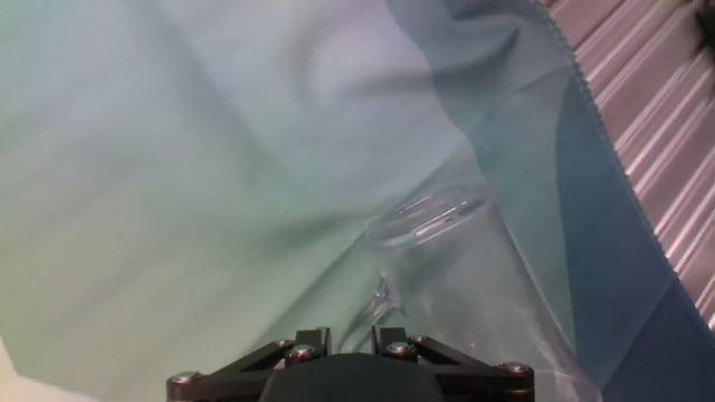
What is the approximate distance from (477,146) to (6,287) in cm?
27.2

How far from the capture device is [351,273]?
0.295 m

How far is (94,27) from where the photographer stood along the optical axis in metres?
0.245

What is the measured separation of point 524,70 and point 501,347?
0.186 meters

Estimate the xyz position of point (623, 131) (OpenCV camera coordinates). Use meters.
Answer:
(0.209, -0.052, 0.403)

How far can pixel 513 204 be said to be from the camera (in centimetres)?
34.9

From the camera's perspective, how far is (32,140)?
23.2cm

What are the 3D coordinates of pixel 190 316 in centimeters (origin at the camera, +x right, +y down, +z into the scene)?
(-8.6, 6.1, 25.6)

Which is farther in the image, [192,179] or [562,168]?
[562,168]

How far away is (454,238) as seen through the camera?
1.072ft

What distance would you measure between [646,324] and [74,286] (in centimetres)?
39.7

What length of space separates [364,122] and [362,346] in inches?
5.22

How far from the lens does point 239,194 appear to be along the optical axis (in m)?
0.270

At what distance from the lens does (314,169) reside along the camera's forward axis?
0.288m

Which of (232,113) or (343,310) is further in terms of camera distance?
(343,310)

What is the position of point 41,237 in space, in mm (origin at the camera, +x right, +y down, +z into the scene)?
(-146, 19, 232)

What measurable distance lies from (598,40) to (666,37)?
0.282 ft

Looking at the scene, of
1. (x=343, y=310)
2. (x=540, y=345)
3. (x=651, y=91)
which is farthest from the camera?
(x=651, y=91)

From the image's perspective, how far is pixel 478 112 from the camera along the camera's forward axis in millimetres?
339

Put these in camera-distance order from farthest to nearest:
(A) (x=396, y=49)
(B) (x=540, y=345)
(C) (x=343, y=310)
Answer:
(B) (x=540, y=345), (A) (x=396, y=49), (C) (x=343, y=310)

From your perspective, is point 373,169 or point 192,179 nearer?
point 192,179

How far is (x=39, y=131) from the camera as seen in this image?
0.233 meters

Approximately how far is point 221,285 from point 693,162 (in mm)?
407
